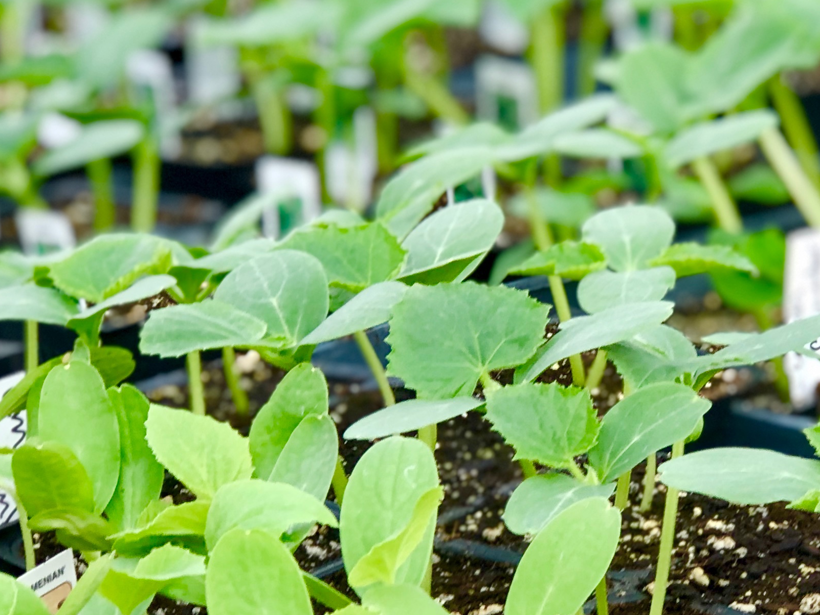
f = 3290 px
Depth comparison of point 489,322 and the white plastic tag located at 810,299: the farther is the white plastic tag located at 810,299.
Looking at point 637,85 and point 202,176, the camera sits closer to point 637,85.
The direct distance between the white plastic tag located at 810,299 and point 637,85 works out to 8 cm.
distance from point 489,322 to point 202,176 is roughly 55 cm
Along the camera's viewing axis, point 481,314 is 69 cm out.
